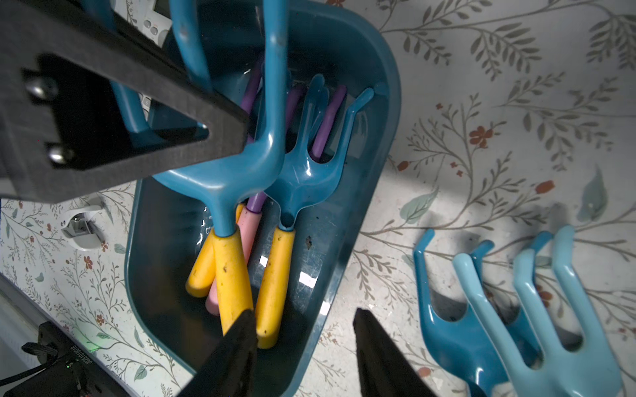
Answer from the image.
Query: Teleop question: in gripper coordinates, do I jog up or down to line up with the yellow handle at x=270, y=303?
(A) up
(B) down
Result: B
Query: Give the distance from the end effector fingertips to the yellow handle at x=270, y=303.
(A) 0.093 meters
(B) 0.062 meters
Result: A
